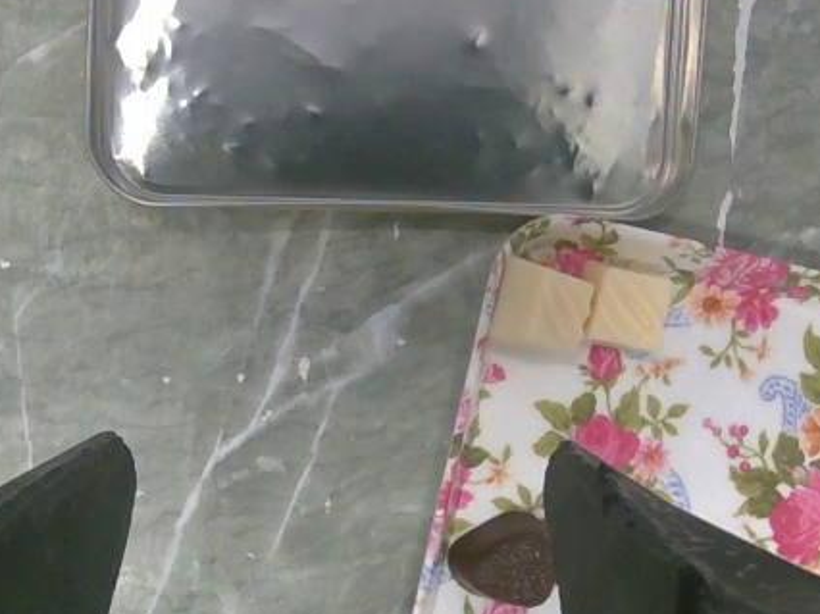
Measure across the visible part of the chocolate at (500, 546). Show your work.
Physical size ≈ 2.6 cm
Edges: (500, 516), (500, 599)
Apparent size = 599 - 516 = 83 px
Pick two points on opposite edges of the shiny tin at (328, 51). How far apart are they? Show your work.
Physical size ≈ 19.2 cm
Edges: (91, 51), (699, 51)
Apparent size = 699 - 91 = 608 px
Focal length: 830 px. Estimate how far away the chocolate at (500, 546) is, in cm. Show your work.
Depth = focal length · physical size / apparent size = 830 · 2.6 / 83 = 26.0 cm
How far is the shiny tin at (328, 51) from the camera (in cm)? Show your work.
Depth = focal length · physical size / apparent size = 830 · 19.2 / 608 = 26.2 cm
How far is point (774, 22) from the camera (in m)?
0.27
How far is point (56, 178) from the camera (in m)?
0.25
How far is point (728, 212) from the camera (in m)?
0.28
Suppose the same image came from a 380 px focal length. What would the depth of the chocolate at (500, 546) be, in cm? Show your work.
Depth = focal length · physical size / apparent size = 380 · 2.6 / 83 = 11.9 cm
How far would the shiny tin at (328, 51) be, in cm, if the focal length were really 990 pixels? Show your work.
Depth = focal length · physical size / apparent size = 990 · 19.2 / 608 = 31.3 cm
